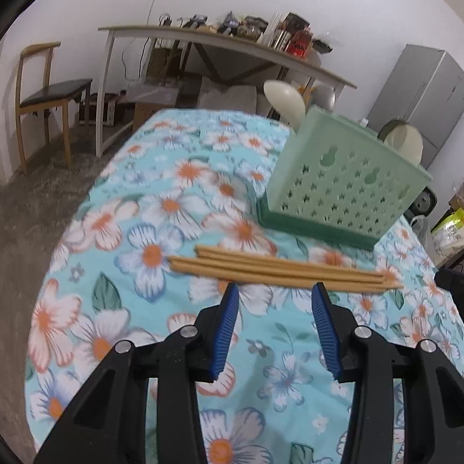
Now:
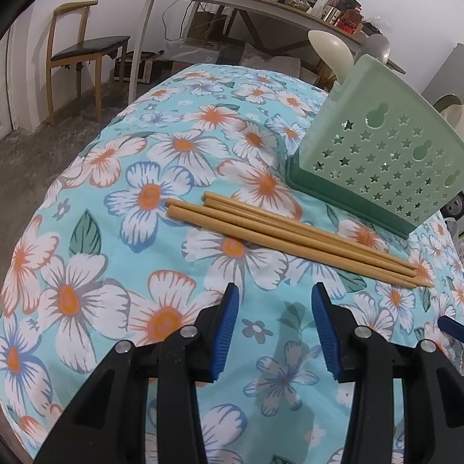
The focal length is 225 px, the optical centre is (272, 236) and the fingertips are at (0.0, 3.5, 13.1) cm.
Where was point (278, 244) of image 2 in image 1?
[262, 279]
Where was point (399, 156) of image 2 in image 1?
[352, 185]
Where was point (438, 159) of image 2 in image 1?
[387, 180]
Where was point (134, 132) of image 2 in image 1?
[123, 194]
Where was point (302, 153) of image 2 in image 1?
[269, 196]
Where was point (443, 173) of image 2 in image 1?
[394, 190]
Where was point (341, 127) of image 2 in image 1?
[299, 171]
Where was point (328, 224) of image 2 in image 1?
[299, 255]
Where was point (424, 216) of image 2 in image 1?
[385, 228]
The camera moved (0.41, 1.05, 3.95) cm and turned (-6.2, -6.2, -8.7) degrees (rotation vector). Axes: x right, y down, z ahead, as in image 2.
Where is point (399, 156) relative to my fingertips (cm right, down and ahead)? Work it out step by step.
Same point in image 1: (352, 185)
Lens distortion: too large to triangulate
Depth by eye ~ 17.6 cm
Right of the camera ~ 11.9 cm
Down from the camera ~ -7.5 cm
Offset = (right, down, depth) - fingertips = (11.9, -7.5, 17.6) - (0.0, 3.5, 13.1) = (11.9, -11.0, 4.5) cm
Between the fingers? no
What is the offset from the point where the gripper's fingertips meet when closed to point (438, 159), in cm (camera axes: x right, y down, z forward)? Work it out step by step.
Same point in image 1: (387, 180)
Lens distortion: too large to triangulate
Depth by eye ~ 16.7 cm
Right of the camera ~ 16.3 cm
Down from the camera ~ -7.5 cm
Offset = (right, down, depth) - fingertips = (16.3, -7.5, 16.7) - (0.0, 3.5, 13.1) = (16.3, -11.0, 3.6) cm
Between the fingers? no
